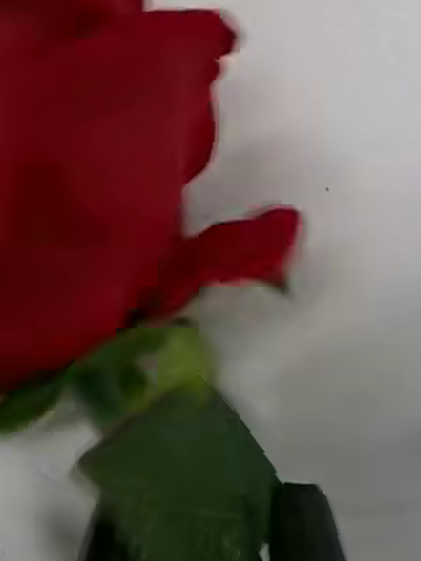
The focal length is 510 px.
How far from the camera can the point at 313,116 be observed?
0.127 meters

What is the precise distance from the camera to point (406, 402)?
5.30 inches

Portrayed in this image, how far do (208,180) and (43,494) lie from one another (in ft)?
0.288

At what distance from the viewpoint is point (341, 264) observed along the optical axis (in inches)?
5.14

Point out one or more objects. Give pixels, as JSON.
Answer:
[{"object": "red rose", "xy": [32, 157]}]

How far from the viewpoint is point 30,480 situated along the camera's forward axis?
0.419 ft

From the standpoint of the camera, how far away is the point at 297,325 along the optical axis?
0.131 meters

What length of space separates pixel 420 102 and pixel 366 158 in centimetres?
2.1

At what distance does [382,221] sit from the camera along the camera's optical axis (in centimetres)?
13.1

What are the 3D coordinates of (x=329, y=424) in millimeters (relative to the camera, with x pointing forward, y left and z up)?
(133, -31, -37)

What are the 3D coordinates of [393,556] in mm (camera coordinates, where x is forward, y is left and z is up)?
(137, -48, -73)

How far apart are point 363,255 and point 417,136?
35 mm

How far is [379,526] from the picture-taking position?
13.6cm

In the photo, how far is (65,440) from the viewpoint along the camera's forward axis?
12.8 cm

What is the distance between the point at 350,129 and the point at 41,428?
108 mm
